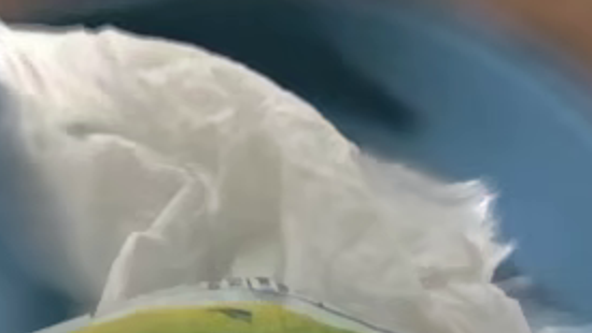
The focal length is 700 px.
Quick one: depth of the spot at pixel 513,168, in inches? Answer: ~6.7 in
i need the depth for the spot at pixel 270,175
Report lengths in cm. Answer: ~14.5 cm
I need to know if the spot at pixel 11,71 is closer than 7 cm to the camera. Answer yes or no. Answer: No
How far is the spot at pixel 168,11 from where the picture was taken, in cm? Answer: ~15.7 cm
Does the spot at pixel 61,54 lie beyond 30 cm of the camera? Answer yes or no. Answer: No
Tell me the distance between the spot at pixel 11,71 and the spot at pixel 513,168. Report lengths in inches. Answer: ~4.5 in
